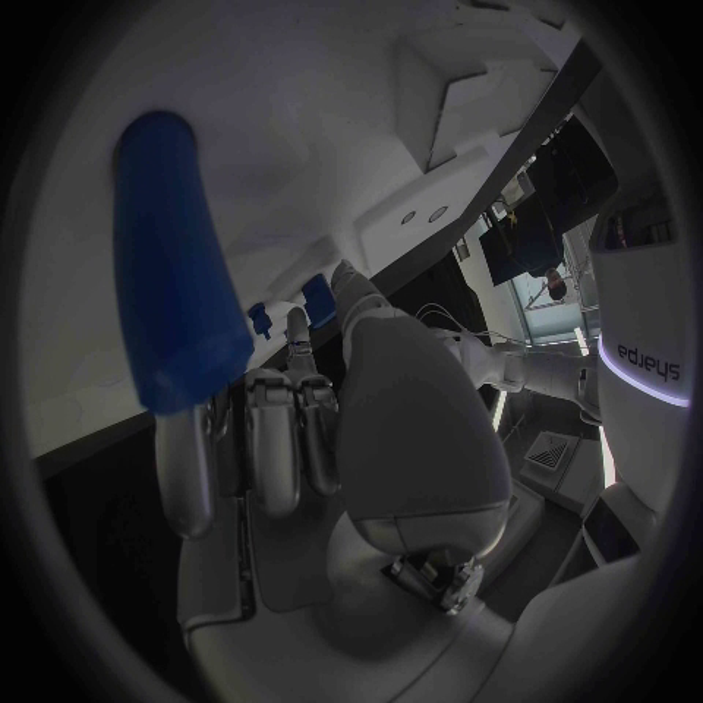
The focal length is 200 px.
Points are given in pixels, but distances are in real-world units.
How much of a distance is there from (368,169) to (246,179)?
0.06 metres

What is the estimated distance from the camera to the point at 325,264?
0.14m

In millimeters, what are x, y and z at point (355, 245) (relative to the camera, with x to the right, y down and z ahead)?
(6, -65, 145)

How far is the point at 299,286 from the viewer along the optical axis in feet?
0.45

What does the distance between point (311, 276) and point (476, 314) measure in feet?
6.29

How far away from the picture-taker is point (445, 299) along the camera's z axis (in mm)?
1492

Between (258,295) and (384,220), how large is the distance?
9.4 centimetres

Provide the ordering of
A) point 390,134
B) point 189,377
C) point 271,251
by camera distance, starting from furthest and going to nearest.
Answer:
point 271,251 > point 390,134 > point 189,377

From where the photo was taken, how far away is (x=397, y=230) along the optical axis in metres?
0.15

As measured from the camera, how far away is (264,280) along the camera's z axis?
0.11 metres

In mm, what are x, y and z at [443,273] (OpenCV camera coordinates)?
(823, -533, 1524)

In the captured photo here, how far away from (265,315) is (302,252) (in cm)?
4.9

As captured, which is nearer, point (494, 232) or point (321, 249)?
point (321, 249)

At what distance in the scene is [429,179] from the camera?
0.10 m

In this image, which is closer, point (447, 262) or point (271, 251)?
point (271, 251)

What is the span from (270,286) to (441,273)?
1.71m

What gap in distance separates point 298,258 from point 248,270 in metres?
0.03

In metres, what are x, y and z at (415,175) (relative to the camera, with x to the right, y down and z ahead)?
(0.042, -0.087, 0.099)

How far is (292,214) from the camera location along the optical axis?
0.254ft

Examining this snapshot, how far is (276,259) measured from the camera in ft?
0.33

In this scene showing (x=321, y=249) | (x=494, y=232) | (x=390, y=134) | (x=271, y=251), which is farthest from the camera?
(x=494, y=232)

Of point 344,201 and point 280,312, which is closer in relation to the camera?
point 344,201

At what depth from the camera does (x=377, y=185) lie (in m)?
0.09
